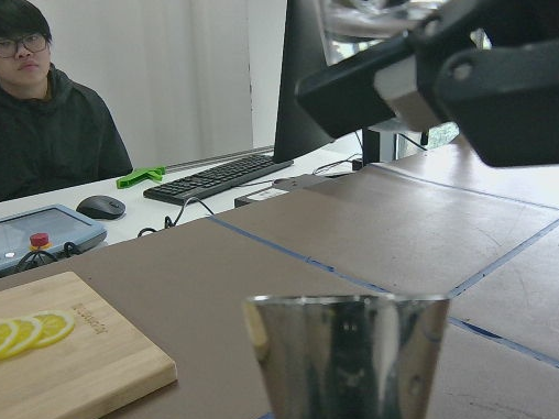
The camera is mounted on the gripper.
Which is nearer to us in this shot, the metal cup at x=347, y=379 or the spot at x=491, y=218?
metal cup at x=347, y=379
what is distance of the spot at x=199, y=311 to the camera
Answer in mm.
532
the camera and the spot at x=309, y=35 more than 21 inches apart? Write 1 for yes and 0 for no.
1
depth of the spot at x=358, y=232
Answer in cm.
72.4
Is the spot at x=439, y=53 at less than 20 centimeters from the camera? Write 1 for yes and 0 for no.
1
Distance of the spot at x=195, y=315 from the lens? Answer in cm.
52.5
